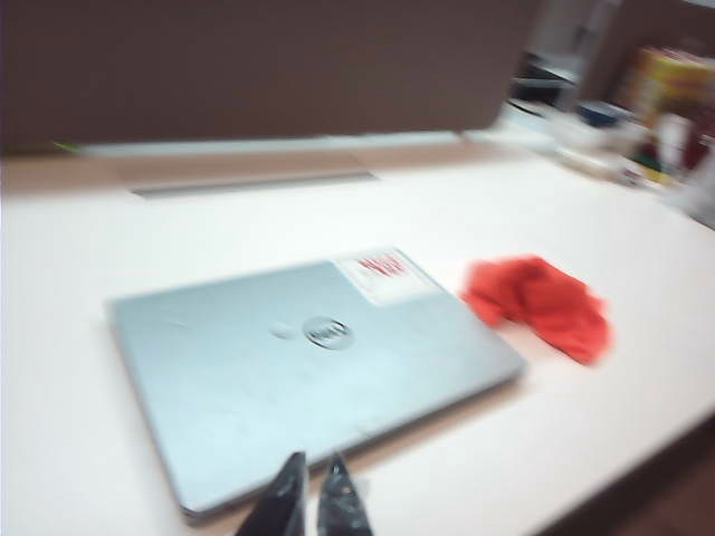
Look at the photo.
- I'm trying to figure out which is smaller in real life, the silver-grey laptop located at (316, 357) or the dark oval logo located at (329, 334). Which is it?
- The dark oval logo
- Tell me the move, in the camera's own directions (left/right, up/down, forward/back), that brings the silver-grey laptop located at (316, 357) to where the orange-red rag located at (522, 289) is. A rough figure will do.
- Right 220 millimeters; up 54 millimeters; forward 136 millimeters
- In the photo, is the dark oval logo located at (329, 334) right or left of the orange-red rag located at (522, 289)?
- Left
